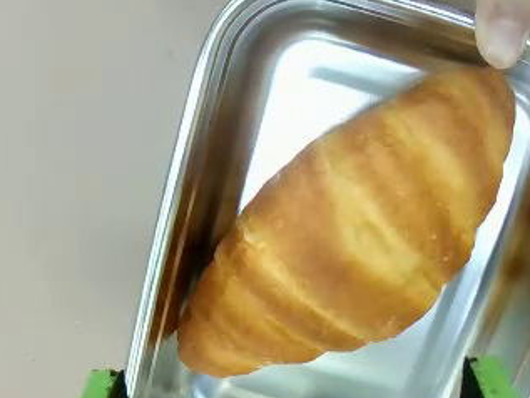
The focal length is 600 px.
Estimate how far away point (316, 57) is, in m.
0.21
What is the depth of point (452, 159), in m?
0.17
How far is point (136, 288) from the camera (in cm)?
23.8
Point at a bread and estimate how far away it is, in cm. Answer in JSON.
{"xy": [346, 246], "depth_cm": 17.3}
